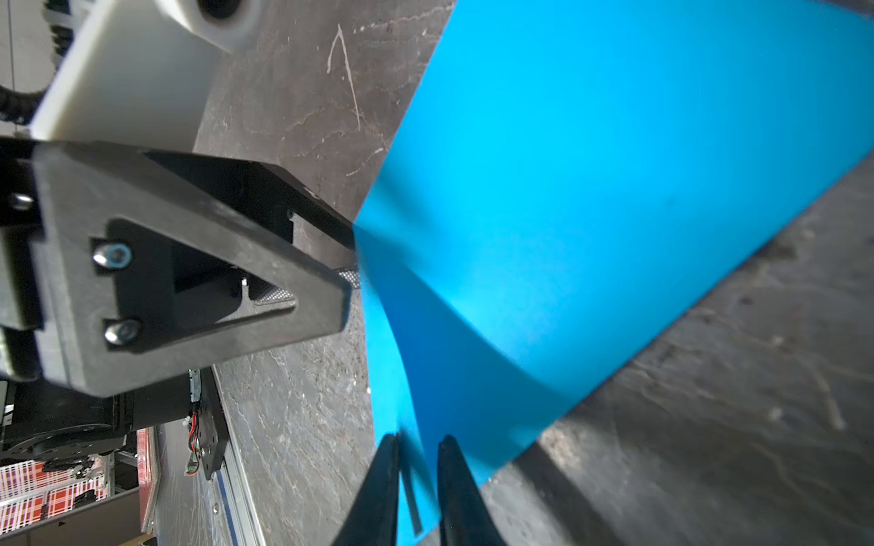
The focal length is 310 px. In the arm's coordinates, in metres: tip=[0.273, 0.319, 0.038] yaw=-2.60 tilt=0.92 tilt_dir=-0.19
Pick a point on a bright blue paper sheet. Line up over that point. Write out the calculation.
Bright blue paper sheet: at (617, 141)
Going straight down, the gripper lands at: (420, 446)
Error right in the picture ≈ 0.055 m
Error up in the picture ≈ 0.079 m
Picture right, in the arm's axes = (cos(yaw), sin(yaw)) = (cos(-2.60), sin(-2.60)) = (-0.857, -0.516)
Picture up, in the arm's axes = (-sin(yaw), cos(yaw)) = (0.516, -0.857)
Move = error right × picture right + error up × picture up = 0.055 × (-0.857, -0.516) + 0.079 × (0.516, -0.857) = (-0.006, -0.096) m
New position = tip + move = (0.273, 0.319) + (-0.006, -0.096) = (0.267, 0.223) m
Length of the move = √((-0.006)² + (-0.096)²) = 0.096 m
Lined up before moving (within 0.02 m)? 0.096 ≥ 0.02, so no
